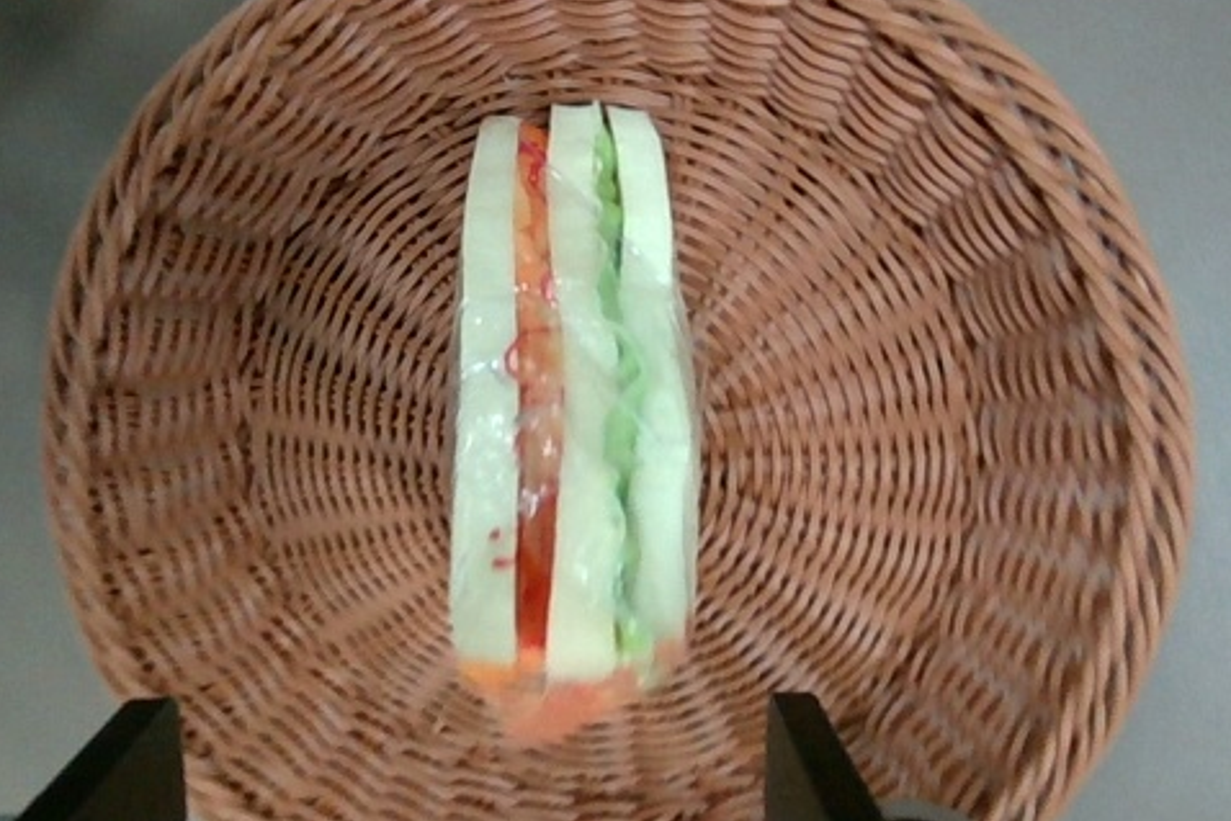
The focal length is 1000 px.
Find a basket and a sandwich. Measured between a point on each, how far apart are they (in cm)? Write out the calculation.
Basket: at (938, 402), depth ≈ 28.3 cm
Sandwich: at (565, 425), depth ≈ 20.6 cm
Difference in the image plane ≈ 10.2 cm
Depth difference = 28.3 - 20.6 = 7.7 cm
Straight-line distance = √(difference in the image plane² + depth difference²) = √(10.2² + 7.7²) = 12.8 cm
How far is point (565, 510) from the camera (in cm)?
20.0
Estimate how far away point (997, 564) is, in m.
0.276
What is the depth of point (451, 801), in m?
0.306
